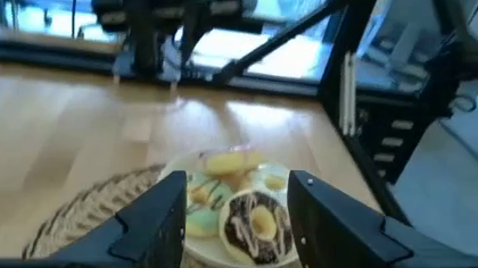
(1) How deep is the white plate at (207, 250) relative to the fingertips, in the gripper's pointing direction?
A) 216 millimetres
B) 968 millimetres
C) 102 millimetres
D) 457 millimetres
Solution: A
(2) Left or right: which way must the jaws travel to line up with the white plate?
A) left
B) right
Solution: A
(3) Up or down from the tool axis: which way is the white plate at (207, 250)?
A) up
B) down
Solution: B
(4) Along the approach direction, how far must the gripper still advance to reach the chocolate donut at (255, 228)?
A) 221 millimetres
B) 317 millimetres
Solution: A
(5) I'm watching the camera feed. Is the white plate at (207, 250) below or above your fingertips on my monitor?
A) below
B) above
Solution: A
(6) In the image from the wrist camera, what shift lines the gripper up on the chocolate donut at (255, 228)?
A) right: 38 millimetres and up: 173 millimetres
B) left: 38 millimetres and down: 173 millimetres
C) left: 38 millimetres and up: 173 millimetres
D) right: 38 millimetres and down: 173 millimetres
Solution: D
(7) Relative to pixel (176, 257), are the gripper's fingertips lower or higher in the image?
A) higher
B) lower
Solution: A
